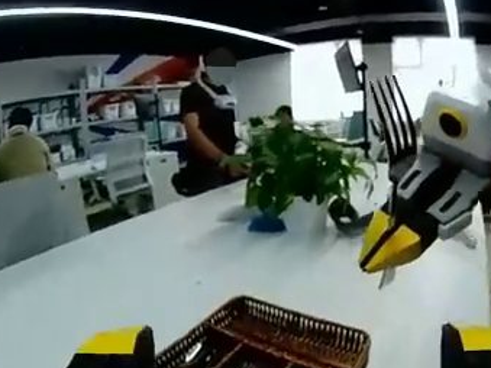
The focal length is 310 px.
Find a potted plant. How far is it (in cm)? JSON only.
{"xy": [301, 170], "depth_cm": 77.1}
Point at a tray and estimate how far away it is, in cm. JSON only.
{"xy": [273, 365], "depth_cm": 39.4}
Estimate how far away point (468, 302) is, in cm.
52.5
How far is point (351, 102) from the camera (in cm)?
500.5
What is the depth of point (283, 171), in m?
0.79
